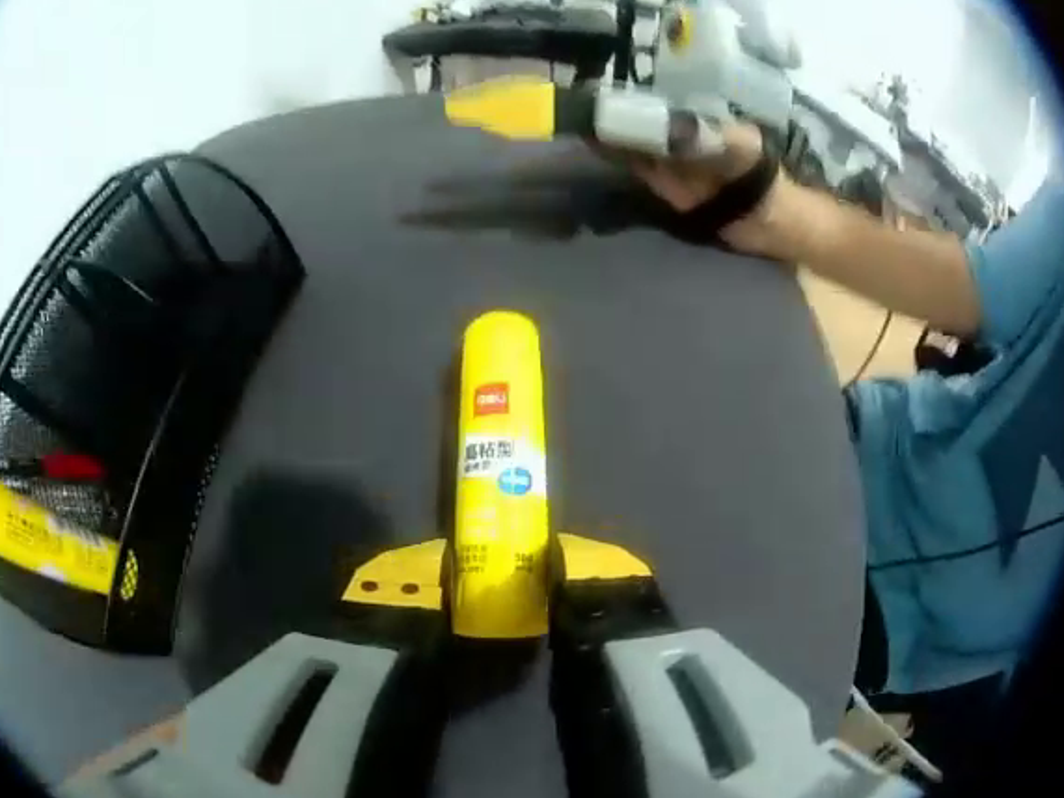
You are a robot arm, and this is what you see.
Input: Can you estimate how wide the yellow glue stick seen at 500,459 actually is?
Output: 1.1in
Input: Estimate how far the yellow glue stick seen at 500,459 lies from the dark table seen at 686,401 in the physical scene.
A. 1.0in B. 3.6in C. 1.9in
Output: B
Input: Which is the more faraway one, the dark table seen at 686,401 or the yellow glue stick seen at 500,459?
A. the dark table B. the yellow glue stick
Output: A
